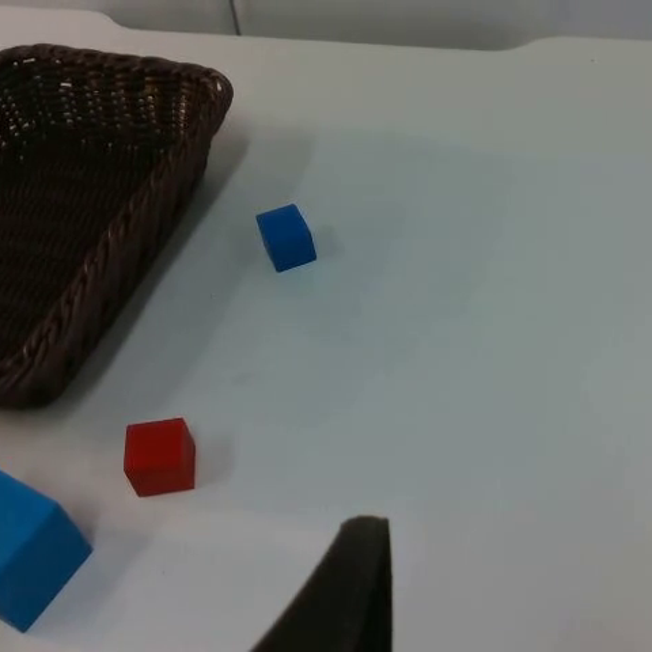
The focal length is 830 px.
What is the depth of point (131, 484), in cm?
43.1
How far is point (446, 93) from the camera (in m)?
0.679
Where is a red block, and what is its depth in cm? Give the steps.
Pixel: (159, 455)
Endpoints: (154, 422), (164, 493)
Apparent size = √((164 − 154)² + (493 − 422)²) = 72 px
Real size ≈ 3.8 cm
Distance from the camera = focal length × real size ÷ apparent size = 830 × 3.8 ÷ 72 = 43.8 cm
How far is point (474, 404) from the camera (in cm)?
47.4
